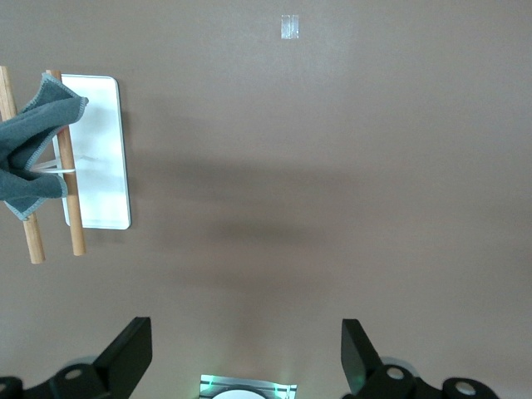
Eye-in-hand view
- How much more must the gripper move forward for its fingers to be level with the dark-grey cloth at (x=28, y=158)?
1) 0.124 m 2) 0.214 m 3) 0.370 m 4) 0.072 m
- 2
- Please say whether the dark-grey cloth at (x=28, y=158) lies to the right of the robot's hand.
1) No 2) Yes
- 1
